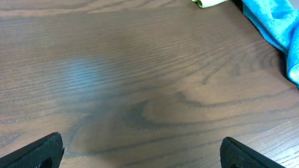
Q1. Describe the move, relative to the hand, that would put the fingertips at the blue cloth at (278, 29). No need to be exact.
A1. right 10 in, then up 2 in, then forward 10 in

